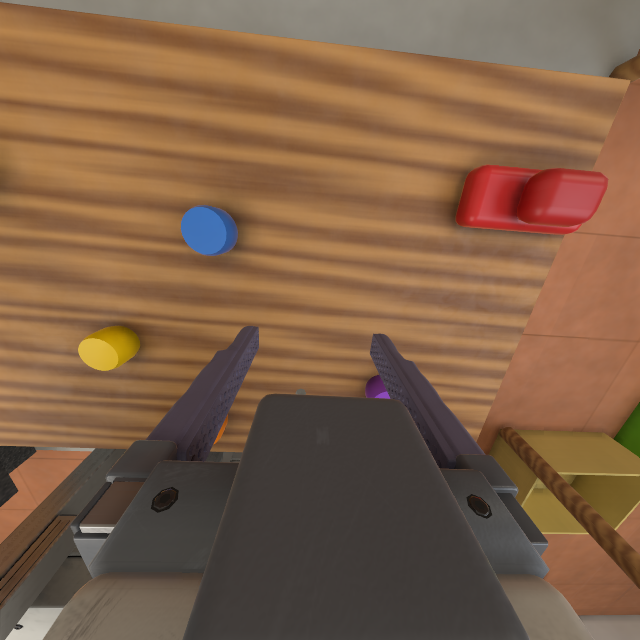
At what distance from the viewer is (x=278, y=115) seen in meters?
0.317

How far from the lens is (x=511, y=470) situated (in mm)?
1075

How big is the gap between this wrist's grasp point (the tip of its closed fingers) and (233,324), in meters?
0.302

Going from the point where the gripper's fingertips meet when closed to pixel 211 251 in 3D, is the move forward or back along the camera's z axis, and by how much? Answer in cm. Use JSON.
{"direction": "forward", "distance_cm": 16.1}

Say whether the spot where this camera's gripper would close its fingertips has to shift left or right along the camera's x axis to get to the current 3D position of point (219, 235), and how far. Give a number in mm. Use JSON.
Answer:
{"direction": "left", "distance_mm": 136}

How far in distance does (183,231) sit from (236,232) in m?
0.070

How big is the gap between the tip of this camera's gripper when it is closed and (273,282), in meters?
0.257

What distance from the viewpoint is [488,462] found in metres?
0.072

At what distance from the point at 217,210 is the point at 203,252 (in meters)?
0.061

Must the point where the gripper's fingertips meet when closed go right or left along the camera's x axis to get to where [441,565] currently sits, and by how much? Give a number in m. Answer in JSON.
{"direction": "right", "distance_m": 0.016}

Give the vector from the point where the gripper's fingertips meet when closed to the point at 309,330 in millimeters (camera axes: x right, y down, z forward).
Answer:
(-17, 5, 267)

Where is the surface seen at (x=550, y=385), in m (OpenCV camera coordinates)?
(1.055, 0.300, 1.061)

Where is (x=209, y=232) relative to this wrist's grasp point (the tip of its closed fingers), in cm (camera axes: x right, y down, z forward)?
(-14.9, -13.5, 15.2)

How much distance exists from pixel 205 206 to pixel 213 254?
0.062m

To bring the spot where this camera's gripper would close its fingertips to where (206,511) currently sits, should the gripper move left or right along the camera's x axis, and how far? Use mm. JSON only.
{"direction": "left", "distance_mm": 20}

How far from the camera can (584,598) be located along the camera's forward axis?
6.018 feet

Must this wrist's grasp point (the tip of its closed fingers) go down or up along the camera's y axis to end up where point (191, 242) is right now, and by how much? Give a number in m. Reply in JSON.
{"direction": "up", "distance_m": 0.123}

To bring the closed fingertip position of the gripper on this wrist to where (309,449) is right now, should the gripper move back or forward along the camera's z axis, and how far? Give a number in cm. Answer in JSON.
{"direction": "back", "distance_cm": 13.2}

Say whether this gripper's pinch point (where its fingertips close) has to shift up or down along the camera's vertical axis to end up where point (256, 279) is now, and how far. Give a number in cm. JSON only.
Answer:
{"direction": "up", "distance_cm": 8.4}

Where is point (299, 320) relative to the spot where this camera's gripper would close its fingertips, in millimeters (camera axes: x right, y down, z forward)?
(-35, -14, 259)
